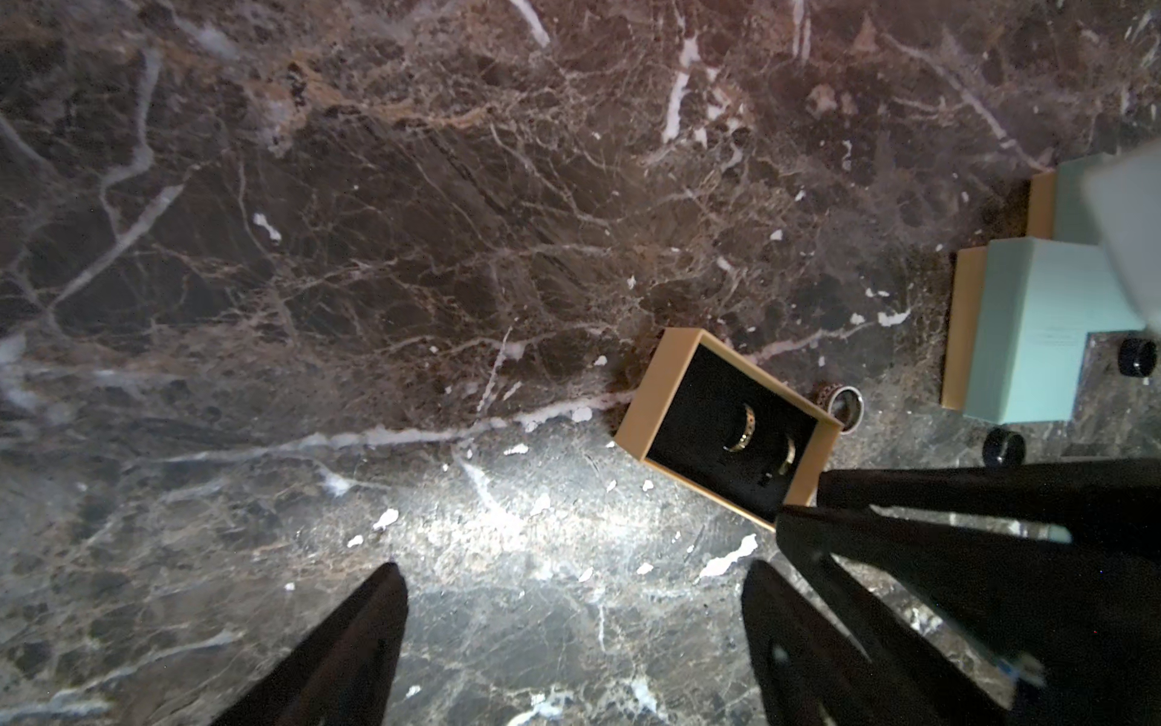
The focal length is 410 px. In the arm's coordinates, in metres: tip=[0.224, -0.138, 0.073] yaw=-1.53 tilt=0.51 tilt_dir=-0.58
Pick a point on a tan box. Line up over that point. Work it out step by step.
Tan box: pixel (635, 437)
Where the gripper would land: (520, 484)
Gap right in the image: about 0.040 m
Gap up in the image: about 0.017 m
Image right, in the arm's axes = (cos(yaw), sin(yaw)) = (cos(-1.53), sin(-1.53)) = (0.041, -0.999)
Image up, in the arm's axes = (-sin(yaw), cos(yaw)) = (0.999, 0.041)
Move = gap right * image right + gap up * image up = 0.040 * (0.041, -0.999) + 0.017 * (0.999, 0.041) = (0.019, -0.039) m
Goal = tip + move = (0.224, -0.138) + (0.019, -0.039) = (0.243, -0.177) m
Distance to move = sqrt(0.019^2 + (-0.039)^2) = 0.043 m
Lined up before the move (within 0.02 m)? 0.043 >= 0.02, so no
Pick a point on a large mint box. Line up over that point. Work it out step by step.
Large mint box: pixel (1054, 298)
Where the gripper would land: (520, 484)
Gap right in the image: about 0.242 m
Gap up in the image: about 0.065 m
Image right, in the arm's axes = (cos(yaw), sin(yaw)) = (cos(-1.53), sin(-1.53)) = (0.041, -0.999)
Image up, in the arm's axes = (-sin(yaw), cos(yaw)) = (0.999, 0.041)
Move = gap right * image right + gap up * image up = 0.242 * (0.041, -0.999) + 0.065 * (0.999, 0.041) = (0.075, -0.239) m
Goal = tip + move = (0.224, -0.138) + (0.075, -0.239) = (0.299, -0.377) m
Distance to move = sqrt(0.075^2 + (-0.239)^2) = 0.250 m
Lined up before the move (within 0.02 m)? 0.250 >= 0.02, so no
